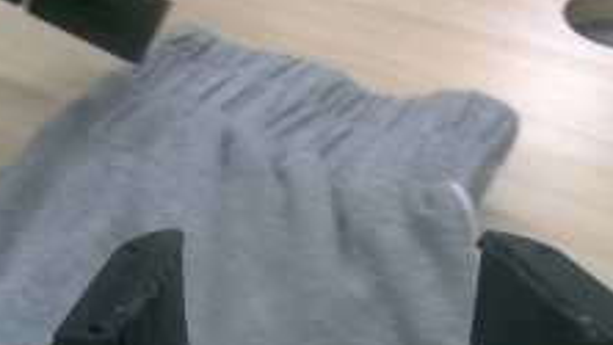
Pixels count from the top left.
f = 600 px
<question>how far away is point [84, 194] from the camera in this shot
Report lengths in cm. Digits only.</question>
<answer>21.3</answer>
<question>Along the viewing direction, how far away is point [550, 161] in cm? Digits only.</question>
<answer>22.6</answer>
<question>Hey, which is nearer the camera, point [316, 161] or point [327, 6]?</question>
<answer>point [316, 161]</answer>
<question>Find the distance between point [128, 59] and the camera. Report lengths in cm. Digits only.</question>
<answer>19.5</answer>
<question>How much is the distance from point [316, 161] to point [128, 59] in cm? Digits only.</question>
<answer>7.0</answer>
